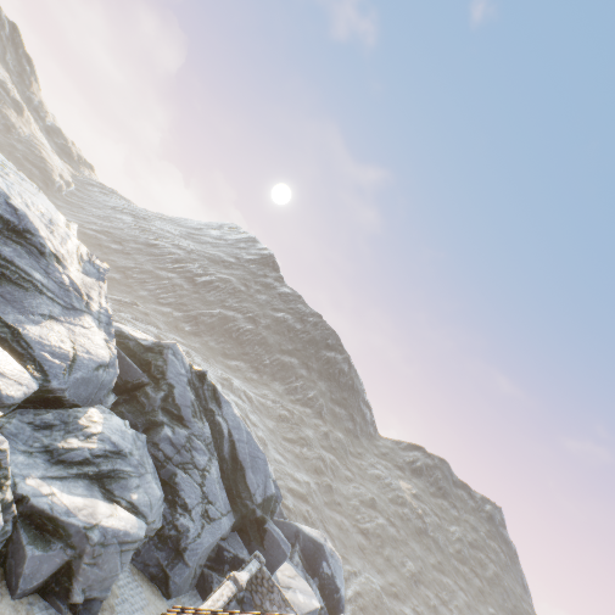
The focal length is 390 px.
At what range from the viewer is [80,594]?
10831mm

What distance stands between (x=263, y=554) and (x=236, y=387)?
46428 mm

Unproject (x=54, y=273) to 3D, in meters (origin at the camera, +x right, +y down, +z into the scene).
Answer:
(-10.79, -1.41, 15.73)

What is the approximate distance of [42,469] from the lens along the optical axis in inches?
459

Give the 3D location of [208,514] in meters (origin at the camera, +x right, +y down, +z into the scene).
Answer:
(-4.93, 10.20, 18.69)

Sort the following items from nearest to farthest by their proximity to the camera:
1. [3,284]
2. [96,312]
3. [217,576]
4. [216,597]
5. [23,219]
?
1. [216,597]
2. [3,284]
3. [23,219]
4. [96,312]
5. [217,576]

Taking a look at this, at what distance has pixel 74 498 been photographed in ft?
38.1

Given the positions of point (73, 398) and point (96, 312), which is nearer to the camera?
point (73, 398)

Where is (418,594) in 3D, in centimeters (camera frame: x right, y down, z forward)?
(1648, 4379, 6023)

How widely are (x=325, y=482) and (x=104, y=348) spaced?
57.5 m

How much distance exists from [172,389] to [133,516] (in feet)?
29.5

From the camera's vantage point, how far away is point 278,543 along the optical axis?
22.5 metres

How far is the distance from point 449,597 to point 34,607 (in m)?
78.5

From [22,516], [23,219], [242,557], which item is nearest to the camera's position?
[22,516]

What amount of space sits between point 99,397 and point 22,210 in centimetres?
835

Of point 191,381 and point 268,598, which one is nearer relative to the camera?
point 268,598

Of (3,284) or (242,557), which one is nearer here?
(3,284)

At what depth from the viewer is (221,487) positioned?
20546mm

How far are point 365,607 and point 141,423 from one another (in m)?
40.6

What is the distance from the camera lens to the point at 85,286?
58.4 feet

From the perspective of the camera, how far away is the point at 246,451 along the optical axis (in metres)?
24.5

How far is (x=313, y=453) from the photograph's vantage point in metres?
71.1

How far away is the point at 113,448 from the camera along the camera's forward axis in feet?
47.4
